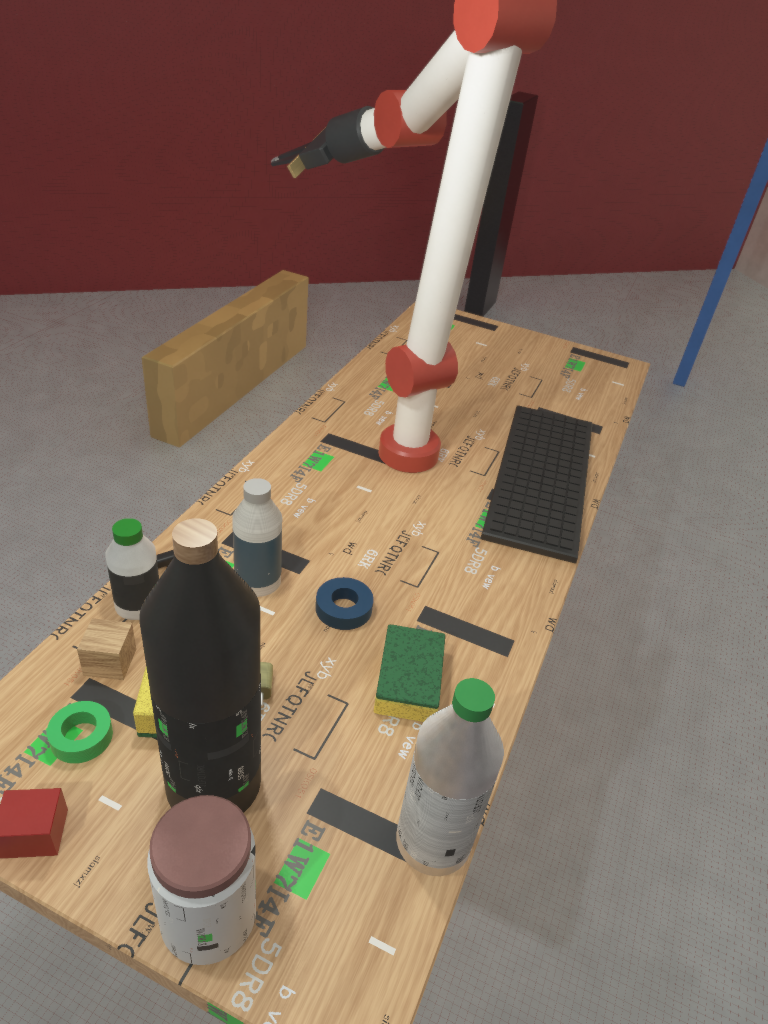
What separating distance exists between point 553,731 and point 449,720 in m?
1.067

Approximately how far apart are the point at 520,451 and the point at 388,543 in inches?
11.82

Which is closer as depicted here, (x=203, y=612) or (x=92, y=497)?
(x=203, y=612)

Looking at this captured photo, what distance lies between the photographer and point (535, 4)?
73.7 centimetres

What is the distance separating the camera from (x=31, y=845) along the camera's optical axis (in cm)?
62.6

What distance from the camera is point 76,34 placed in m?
2.386

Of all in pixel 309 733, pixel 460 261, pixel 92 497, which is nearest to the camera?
pixel 309 733

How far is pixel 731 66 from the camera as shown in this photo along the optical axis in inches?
124.40

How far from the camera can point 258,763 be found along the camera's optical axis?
2.215ft

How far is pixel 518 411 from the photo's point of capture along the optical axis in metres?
1.266

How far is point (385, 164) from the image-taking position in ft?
9.694

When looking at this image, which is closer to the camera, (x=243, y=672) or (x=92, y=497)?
(x=243, y=672)

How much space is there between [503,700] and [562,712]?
0.838 meters

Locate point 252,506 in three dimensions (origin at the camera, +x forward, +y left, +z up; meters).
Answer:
(0.828, 0.145, 0.006)

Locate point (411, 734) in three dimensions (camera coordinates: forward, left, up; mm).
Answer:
(771, -28, -228)

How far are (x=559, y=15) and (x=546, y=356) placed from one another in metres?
2.084

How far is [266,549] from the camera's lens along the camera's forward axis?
2.799 feet
